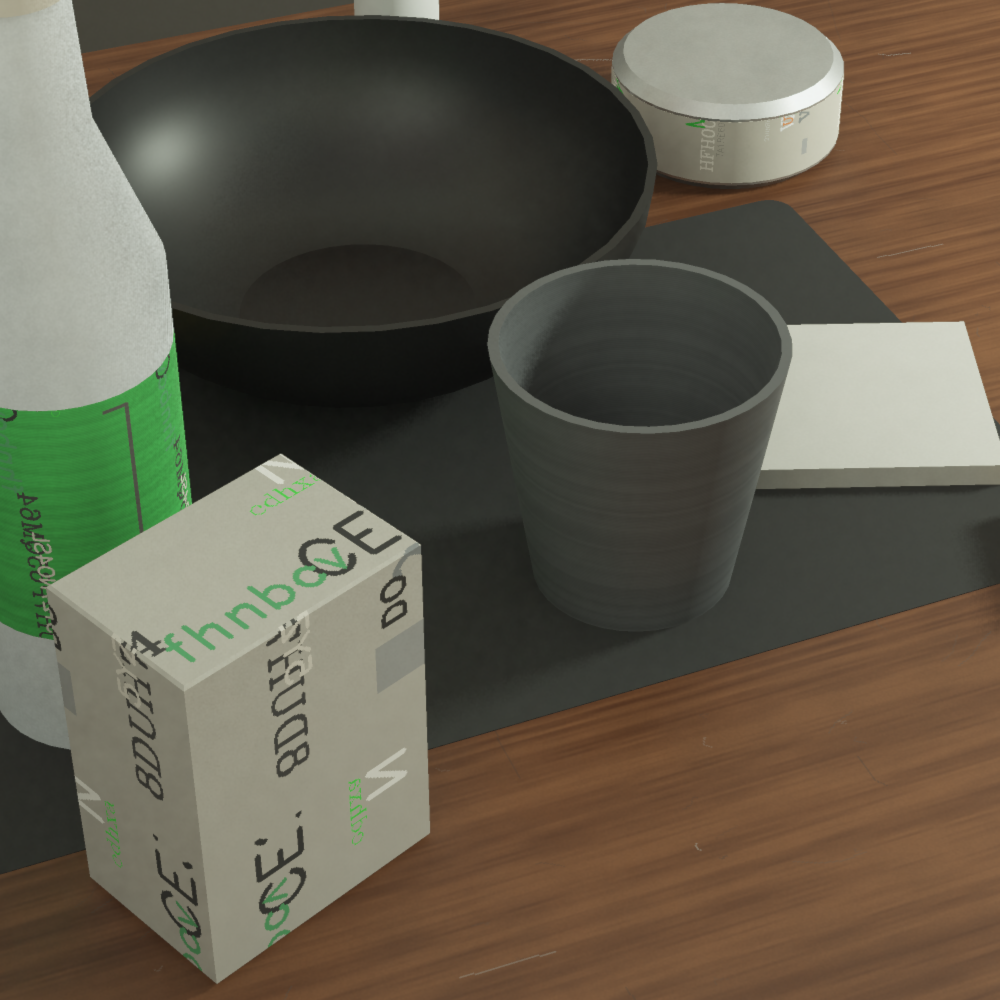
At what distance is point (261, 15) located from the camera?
1291 millimetres

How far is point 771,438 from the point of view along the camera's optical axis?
78.8cm

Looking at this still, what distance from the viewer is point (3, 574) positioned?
2.160 ft

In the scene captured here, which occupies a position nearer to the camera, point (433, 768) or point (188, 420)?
point (433, 768)

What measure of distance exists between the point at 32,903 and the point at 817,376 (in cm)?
31.2

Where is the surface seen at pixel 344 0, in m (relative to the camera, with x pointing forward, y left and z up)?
(1.304, 0.080, 0.258)

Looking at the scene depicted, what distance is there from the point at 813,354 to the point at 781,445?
0.168 ft

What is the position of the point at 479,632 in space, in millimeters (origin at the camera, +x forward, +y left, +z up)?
(728, 6, -38)

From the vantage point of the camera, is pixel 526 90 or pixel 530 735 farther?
pixel 526 90

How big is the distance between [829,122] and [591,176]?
0.111 metres

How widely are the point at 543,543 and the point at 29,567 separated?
15.0 centimetres

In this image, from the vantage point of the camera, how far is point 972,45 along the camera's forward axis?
1.003m

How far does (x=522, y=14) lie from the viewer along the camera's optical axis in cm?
102.6

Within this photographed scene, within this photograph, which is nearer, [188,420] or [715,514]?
[715,514]

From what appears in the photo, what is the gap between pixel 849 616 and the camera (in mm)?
733

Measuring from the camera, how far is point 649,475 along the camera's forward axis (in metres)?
0.680

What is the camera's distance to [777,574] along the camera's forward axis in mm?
748
